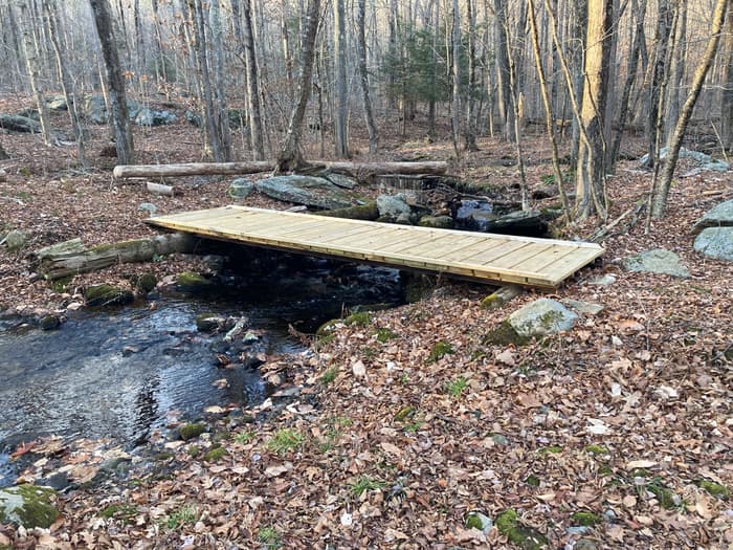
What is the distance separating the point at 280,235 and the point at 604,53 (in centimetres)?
639

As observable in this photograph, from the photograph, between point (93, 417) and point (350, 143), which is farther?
point (350, 143)

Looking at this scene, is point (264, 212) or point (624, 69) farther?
point (624, 69)

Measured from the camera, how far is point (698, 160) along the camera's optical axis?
40.8 feet

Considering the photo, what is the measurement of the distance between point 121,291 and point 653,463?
7817 mm

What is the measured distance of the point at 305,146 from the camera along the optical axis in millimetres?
21359

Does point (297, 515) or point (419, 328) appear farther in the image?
point (419, 328)

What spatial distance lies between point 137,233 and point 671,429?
9.58 meters

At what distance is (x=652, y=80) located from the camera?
8672 millimetres

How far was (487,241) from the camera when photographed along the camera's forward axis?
7.93 m

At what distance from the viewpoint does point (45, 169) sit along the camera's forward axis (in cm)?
1287

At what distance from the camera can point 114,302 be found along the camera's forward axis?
26.8 feet

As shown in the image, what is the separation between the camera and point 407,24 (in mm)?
27047

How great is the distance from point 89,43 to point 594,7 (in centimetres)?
3665

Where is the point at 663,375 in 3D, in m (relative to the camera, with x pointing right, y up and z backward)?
(2.46, -0.83, -4.15)

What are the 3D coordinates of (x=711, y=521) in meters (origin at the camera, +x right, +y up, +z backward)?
(1.92, -1.37, -2.79)

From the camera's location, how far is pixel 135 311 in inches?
312

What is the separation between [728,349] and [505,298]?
2.47 metres

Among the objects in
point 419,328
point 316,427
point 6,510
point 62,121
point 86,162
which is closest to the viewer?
point 6,510

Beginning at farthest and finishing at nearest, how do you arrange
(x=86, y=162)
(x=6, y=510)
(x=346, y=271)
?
(x=86, y=162)
(x=346, y=271)
(x=6, y=510)

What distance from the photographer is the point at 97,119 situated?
930 inches

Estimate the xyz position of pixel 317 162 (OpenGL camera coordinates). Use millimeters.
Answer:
(-1490, 3428, -15297)

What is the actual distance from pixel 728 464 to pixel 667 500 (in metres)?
0.55
